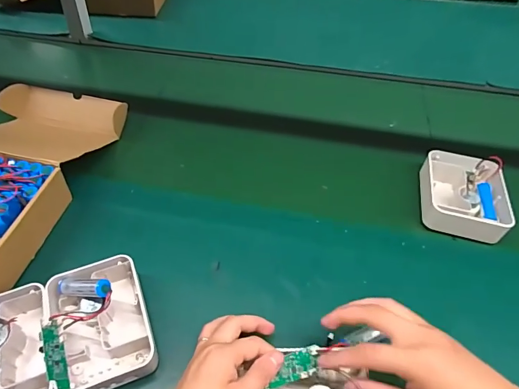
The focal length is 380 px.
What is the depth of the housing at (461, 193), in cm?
54.4
